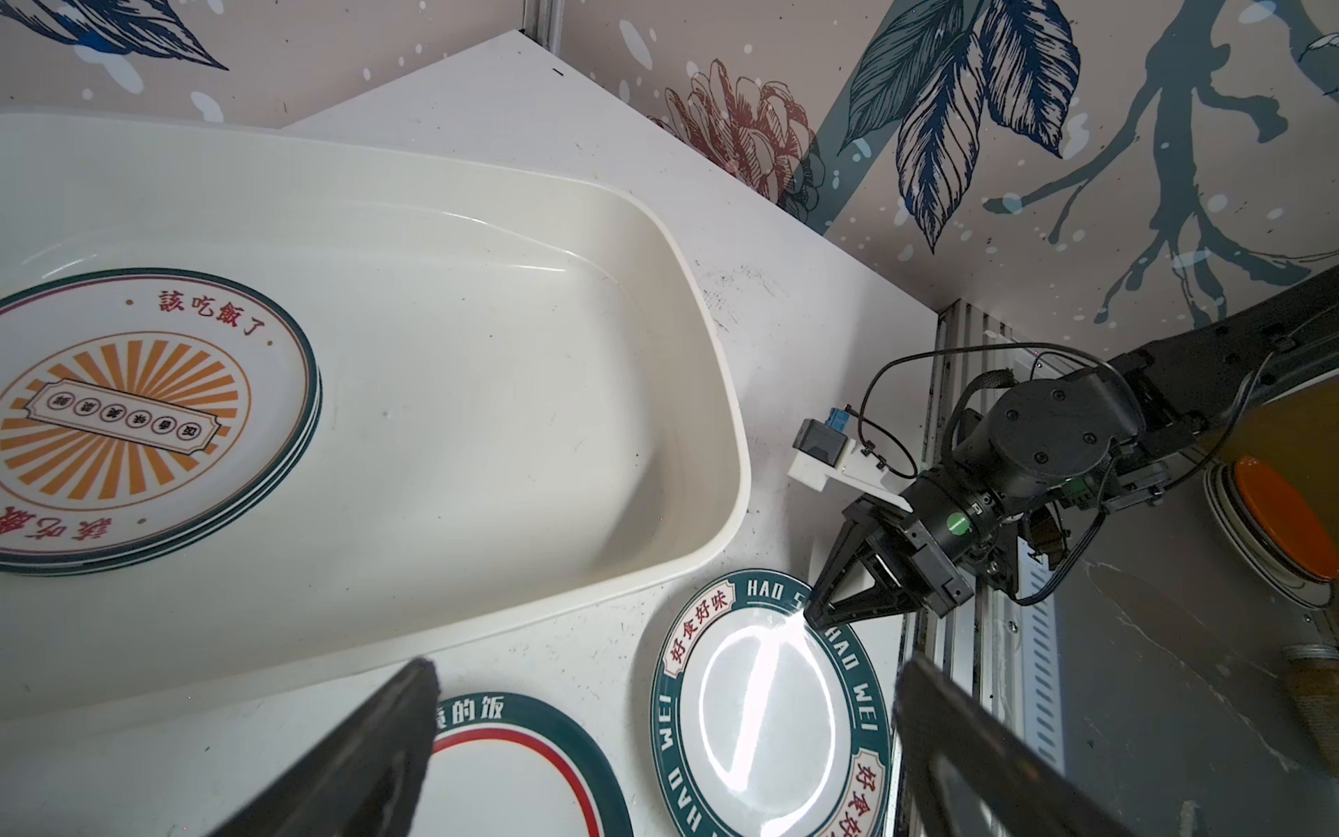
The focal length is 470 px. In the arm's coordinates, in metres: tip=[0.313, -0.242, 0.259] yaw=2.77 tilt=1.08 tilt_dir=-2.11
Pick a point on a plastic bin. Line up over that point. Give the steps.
Plastic bin: pixel (471, 399)
Spot straight below the gripper: (547, 727)
Offset right in the image ≈ -0.084 m
Offset up in the image ≈ 0.204 m
Image right, in the arm's axes = (cos(yaw), sin(yaw)) = (cos(2.77), sin(2.77)) = (-0.932, 0.363)
Image up, in the arm's axes = (-sin(yaw), cos(yaw)) = (-0.363, -0.932)
Move = offset right × image right + offset up × image up = -0.084 × (-0.932, 0.363) + 0.204 × (-0.363, -0.932) = (0.004, -0.221) m
New position = tip + move = (0.313, -0.242) + (0.004, -0.221) = (0.317, -0.463) m
Distance to move = √(0.004² + (-0.221)²) = 0.221 m
Lined up before moving (within 0.02 m)? 0.221 ≥ 0.02, so no
